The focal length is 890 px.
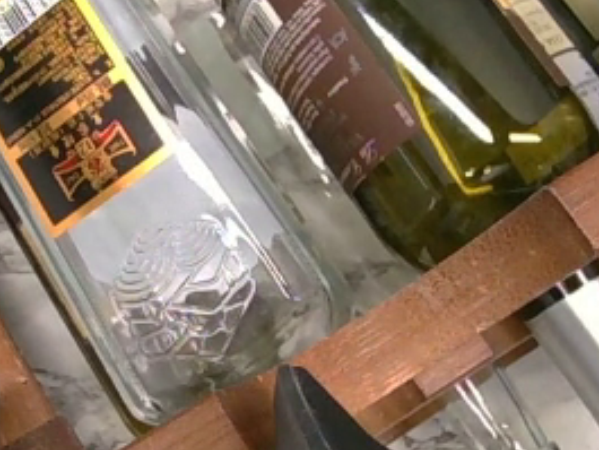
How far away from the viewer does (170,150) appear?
0.24 metres

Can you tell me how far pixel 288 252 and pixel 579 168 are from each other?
0.298 ft

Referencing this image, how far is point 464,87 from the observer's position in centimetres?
26.6

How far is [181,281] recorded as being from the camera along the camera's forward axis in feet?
0.77

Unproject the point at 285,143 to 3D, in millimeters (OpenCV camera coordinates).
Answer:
(-7, -35, 386)

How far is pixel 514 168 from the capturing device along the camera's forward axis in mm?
264

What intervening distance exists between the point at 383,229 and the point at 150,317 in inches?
3.41

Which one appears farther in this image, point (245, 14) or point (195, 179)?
point (245, 14)

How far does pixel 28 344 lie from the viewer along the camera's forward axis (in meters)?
0.41

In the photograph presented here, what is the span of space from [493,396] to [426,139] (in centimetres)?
16.7

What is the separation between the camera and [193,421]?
13.9cm

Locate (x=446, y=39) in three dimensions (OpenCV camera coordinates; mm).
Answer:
(42, -53, 269)

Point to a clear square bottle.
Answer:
(100, 152)

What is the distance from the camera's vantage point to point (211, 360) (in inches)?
9.13

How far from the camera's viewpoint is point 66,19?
0.810 feet

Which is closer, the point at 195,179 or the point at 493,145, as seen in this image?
the point at 195,179

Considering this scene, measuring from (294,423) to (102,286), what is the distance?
132 millimetres

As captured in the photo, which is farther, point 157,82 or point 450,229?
point 450,229
